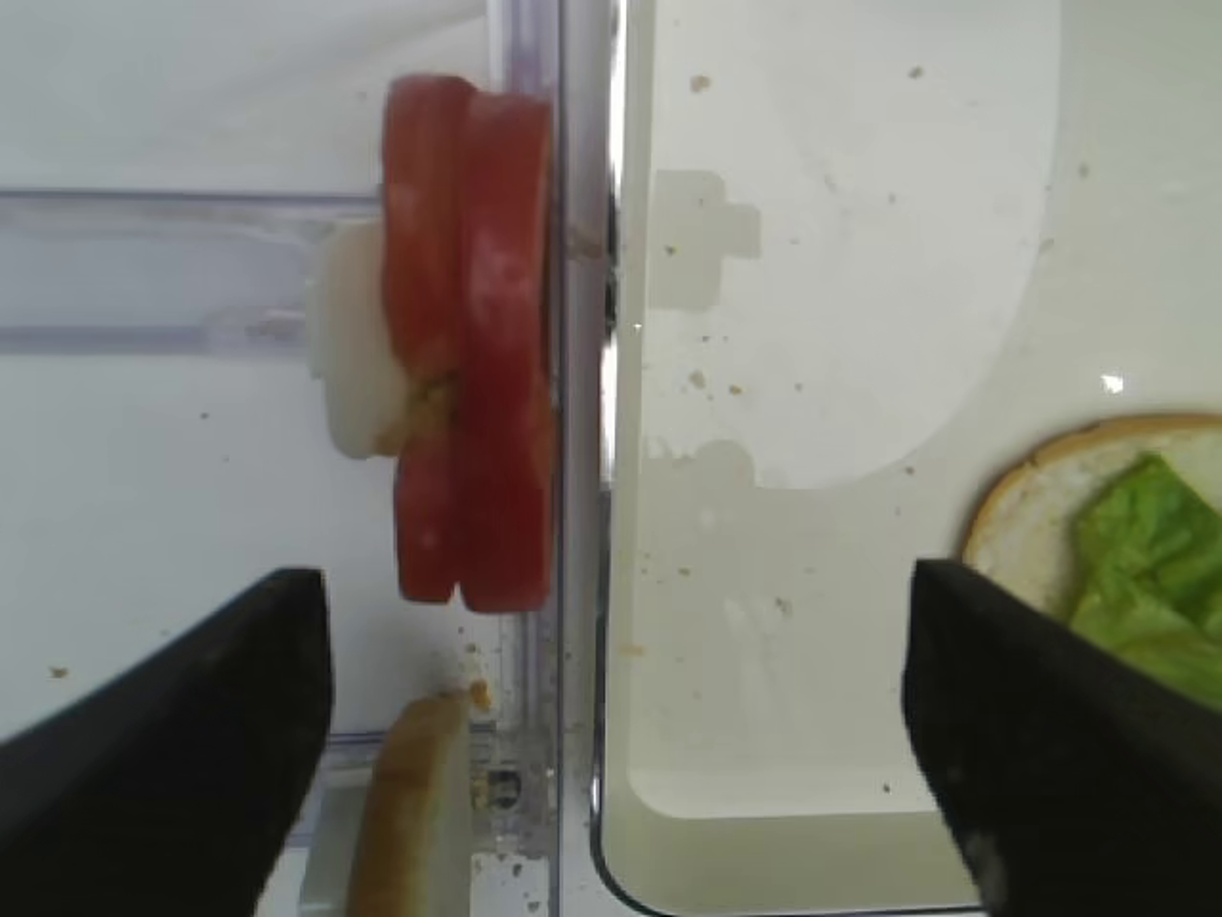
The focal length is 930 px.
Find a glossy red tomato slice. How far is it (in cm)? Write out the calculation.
Position in the image: (426, 535)
Edge pixels: (396, 519), (455, 515)
Apparent size = √((455 − 396)² + (519 − 515)²) = 59 px
True size ≈ 1.1 cm
Distance from the camera = focal length × true size ÷ apparent size = 930 × 1.1 ÷ 59 = 17.3 cm
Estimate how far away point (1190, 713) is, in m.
0.080
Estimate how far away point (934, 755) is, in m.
0.112
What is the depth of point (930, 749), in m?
0.113
